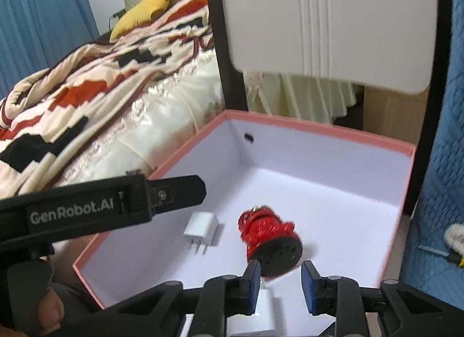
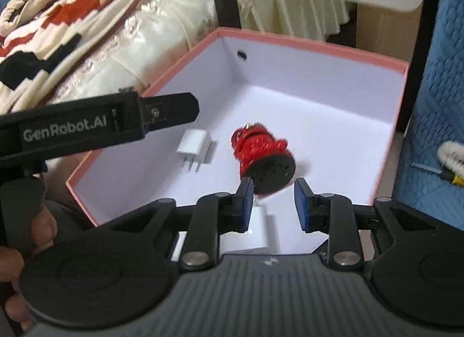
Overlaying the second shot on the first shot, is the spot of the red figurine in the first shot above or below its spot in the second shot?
below
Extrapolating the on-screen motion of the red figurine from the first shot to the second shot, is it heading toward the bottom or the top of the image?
the top
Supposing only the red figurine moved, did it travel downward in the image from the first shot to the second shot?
no
